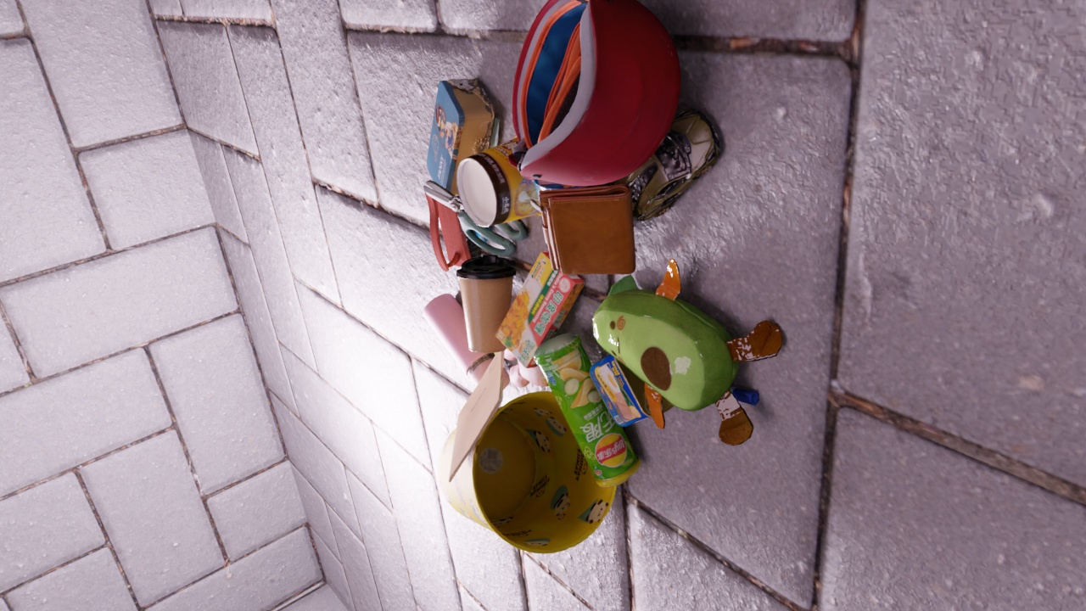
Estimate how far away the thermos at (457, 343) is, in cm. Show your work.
Edges: (433, 298), (486, 370)
Real span across the line of sight ≈ 15.8 cm
Span in the image = √((486 − 433)² + (370 − 298)²) = 89 px
Focal length ≈ 780 px
Depth = focal length × real span / span in the image = 780 × 15.8 / 89 = 138.5 cm
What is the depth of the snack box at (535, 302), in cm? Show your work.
Edges: (574, 275), (520, 364)
Real span across the line of sight ≈ 15.0 cm
Span in the image = √((574 − 520)² + (364 − 275)²) = 104 px
Depth = focal length × real span / span in the image = 780 × 15.0 / 104 = 112.5 cm
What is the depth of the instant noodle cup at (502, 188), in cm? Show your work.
Edges: (485, 149), (514, 220)
Real span across the line of sight ≈ 10.2 cm
Span in the image = √((514 − 485)² + (220 − 149)²) = 77 px
Depth = focal length × real span / span in the image = 780 × 10.2 / 77 = 103.3 cm
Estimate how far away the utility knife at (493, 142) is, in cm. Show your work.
Edges: (497, 117), (483, 240)
Real span across the line of sight ≈ 18.4 cm
Span in the image = √((497 − 483)² + (240 − 117)²) = 124 px
Depth = focal length × real span / span in the image = 780 × 18.4 / 124 = 115.7 cm
